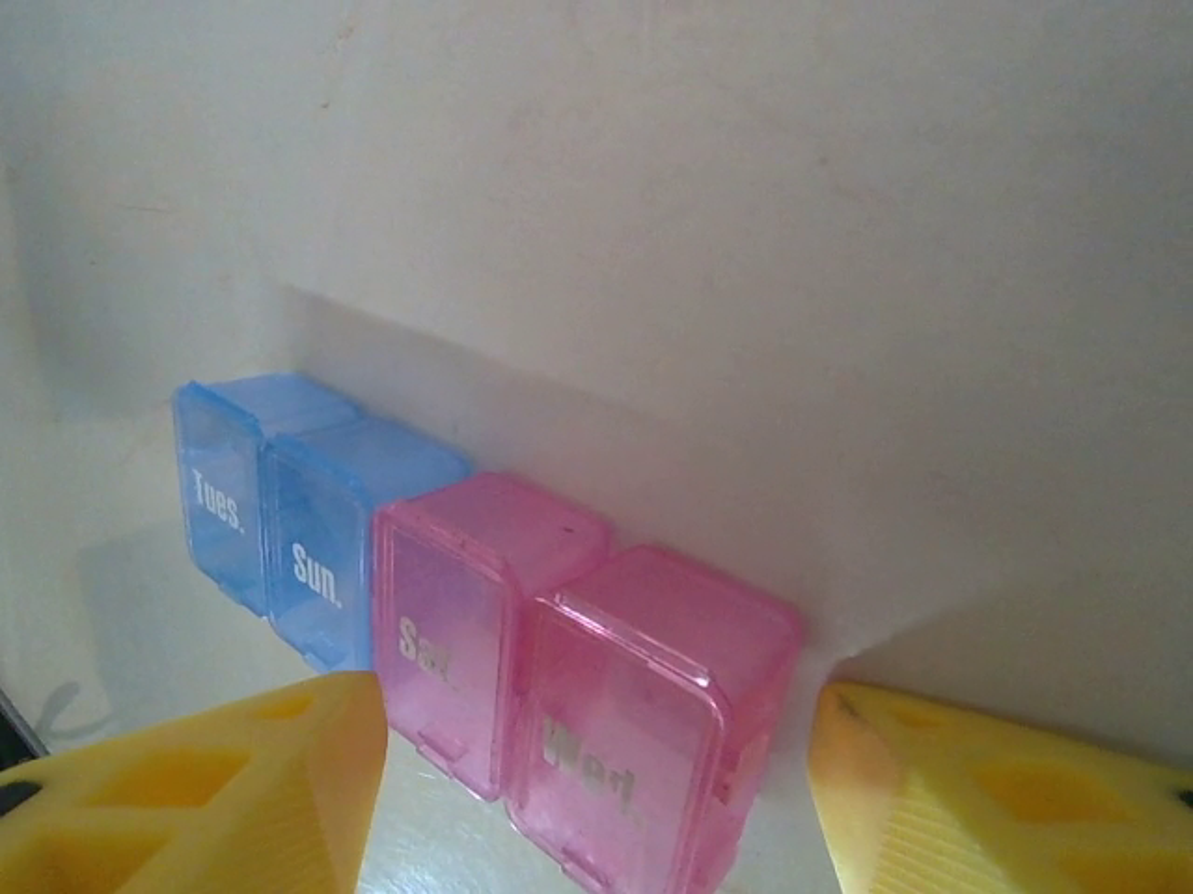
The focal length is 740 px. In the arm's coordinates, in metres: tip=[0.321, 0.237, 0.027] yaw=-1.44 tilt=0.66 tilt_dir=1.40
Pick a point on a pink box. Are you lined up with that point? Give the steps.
Pink box: at (657, 665)
Spot straight below the gripper: (603, 708)
Offset right in the image ≈ 0.012 m
Offset up in the image ≈ 0.016 m
Image right, in the arm's axes = (cos(yaw), sin(yaw)) = (cos(-1.44), sin(-1.44)) = (0.130, -0.991)
Image up, in the arm's axes = (-sin(yaw), cos(yaw)) = (0.991, 0.130)
Move = offset right × image right + offset up × image up = 0.012 × (0.130, -0.991) + 0.016 × (0.991, 0.130) = (0.017, -0.010) m
New position = tip + move = (0.321, 0.237) + (0.017, -0.010) = (0.338, 0.227) m
Length of the move = √(0.017² + (-0.010)²) = 0.01972 m
Lined up (within 0.02 m)? 0.01972 < 0.02, so yes
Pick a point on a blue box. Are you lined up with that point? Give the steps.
Blue box: at (332, 475)
Spot straight below the gripper: (603, 708)
Offset right in the image ≈ -0.043 m
Offset up in the image ≈ 0.025 m
Image right, in the arm's axes = (cos(yaw), sin(yaw)) = (cos(-1.44), sin(-1.44)) = (0.130, -0.991)
Image up, in the arm's axes = (-sin(yaw), cos(yaw)) = (0.991, 0.130)
Move = offset right × image right + offset up × image up = -0.043 × (0.130, -0.991) + 0.025 × (0.991, 0.130) = (0.019, 0.046) m
New position = tip + move = (0.321, 0.237) + (0.019, 0.046) = (0.340, 0.283) m
Length of the move = √(0.019² + 0.046²) = 0.050 m
Lined up (within 0.02 m)? 0.050 ≥ 0.02, so no
